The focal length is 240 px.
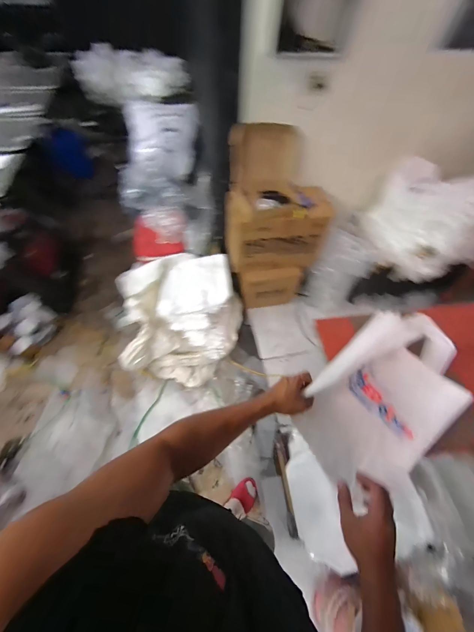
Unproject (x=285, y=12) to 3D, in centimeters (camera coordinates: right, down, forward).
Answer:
(16.9, -104.8, 84.0)

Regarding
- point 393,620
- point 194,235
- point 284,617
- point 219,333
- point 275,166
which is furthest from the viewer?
point 194,235

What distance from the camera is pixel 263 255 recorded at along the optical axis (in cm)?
145.7

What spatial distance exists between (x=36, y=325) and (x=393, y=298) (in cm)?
236.3

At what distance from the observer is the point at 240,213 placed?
4.121 ft

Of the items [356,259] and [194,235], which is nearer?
[356,259]

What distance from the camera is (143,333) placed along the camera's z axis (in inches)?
54.63

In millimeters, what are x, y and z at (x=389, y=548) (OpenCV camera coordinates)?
(245, 374, 391)

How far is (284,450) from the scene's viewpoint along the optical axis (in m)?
1.17

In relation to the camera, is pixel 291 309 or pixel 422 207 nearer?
pixel 422 207

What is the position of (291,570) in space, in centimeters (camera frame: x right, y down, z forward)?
(24.6, 115.9, 110.6)

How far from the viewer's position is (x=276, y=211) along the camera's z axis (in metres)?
1.23

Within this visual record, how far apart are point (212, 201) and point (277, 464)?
1588 mm

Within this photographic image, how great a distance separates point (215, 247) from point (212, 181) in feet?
1.44

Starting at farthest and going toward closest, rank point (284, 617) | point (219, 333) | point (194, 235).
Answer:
point (194, 235) → point (219, 333) → point (284, 617)

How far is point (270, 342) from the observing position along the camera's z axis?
1.58m

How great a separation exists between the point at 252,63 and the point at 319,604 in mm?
2176

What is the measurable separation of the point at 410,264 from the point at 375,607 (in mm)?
1539

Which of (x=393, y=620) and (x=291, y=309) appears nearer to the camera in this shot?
(x=393, y=620)

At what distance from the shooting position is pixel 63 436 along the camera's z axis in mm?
1358

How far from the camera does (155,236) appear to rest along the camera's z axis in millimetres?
1696

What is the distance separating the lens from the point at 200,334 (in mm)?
1503

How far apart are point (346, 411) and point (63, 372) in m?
1.71
